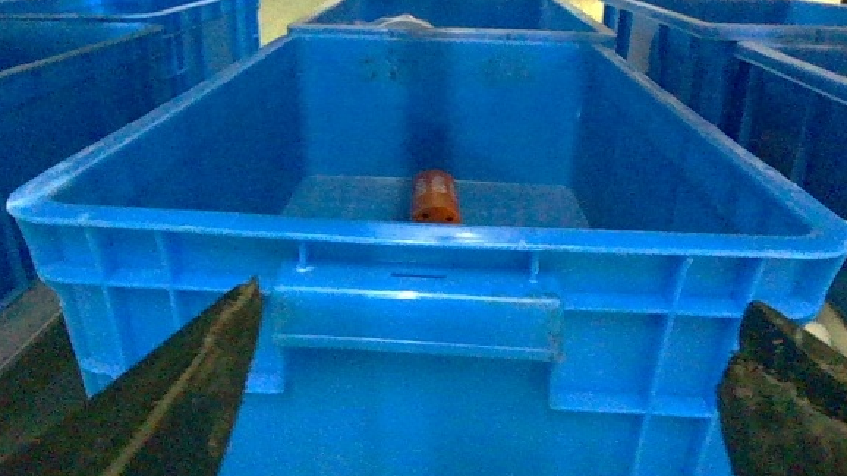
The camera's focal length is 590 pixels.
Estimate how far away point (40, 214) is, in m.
0.213
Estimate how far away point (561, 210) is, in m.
0.587
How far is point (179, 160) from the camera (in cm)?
34.3
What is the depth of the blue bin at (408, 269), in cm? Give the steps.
Real size ~ 29.4 cm
Edges: (38, 269), (837, 269)
Size in pixels = 837 - 38 = 799 px
Depth = focal length * real size / size in pixels = 590 * 29.4 / 799 = 21.7 cm
